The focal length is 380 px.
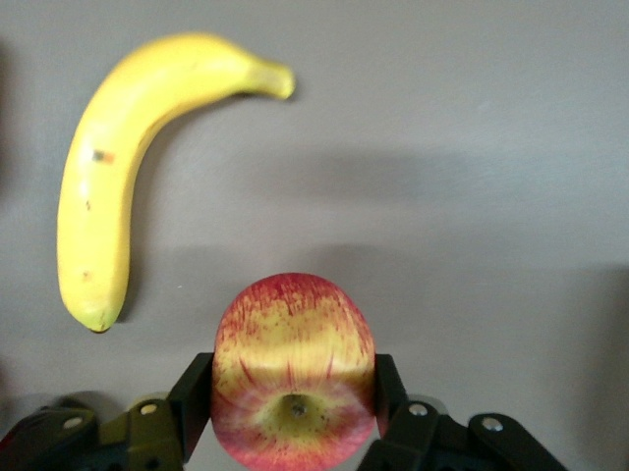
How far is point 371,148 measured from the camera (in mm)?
246

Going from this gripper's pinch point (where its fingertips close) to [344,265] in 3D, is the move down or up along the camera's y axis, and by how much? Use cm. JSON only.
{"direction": "up", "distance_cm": 4.5}

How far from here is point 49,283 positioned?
9.38 inches

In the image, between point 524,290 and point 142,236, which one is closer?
point 142,236

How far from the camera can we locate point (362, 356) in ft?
0.45

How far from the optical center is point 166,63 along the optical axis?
0.627 feet

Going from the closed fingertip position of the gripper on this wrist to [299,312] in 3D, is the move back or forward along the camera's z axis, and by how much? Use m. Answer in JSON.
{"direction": "back", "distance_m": 0.023}

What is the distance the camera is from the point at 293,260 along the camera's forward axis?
0.830 feet

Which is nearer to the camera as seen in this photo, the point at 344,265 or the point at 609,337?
the point at 344,265

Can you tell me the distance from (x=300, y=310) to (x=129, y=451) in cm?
7.0

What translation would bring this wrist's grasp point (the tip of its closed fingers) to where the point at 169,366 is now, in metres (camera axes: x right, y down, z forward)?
(-0.090, 0.024, 0.092)

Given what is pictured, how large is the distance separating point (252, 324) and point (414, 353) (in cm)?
17.5

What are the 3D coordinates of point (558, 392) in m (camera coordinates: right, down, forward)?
(0.190, 0.121, 0.298)

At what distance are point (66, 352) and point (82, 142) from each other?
0.14m

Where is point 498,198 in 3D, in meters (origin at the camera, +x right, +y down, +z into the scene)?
(0.125, -0.028, 0.263)

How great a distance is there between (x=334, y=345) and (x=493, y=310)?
192 mm

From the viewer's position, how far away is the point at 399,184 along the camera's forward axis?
0.828ft

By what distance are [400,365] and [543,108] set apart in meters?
0.20

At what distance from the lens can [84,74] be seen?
220 mm

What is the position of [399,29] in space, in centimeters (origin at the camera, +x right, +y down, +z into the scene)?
(5.1, -13.1, 23.5)

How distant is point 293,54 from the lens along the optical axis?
23.1cm

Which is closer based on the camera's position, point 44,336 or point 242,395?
point 242,395

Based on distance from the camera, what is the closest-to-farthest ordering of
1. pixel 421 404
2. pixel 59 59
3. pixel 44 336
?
pixel 421 404
pixel 59 59
pixel 44 336

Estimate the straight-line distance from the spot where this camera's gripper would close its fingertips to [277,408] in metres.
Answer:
0.03

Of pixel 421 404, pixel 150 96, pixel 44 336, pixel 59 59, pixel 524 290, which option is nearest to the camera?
pixel 421 404

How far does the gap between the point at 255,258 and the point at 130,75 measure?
124 mm

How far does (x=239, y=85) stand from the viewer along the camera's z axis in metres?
0.21
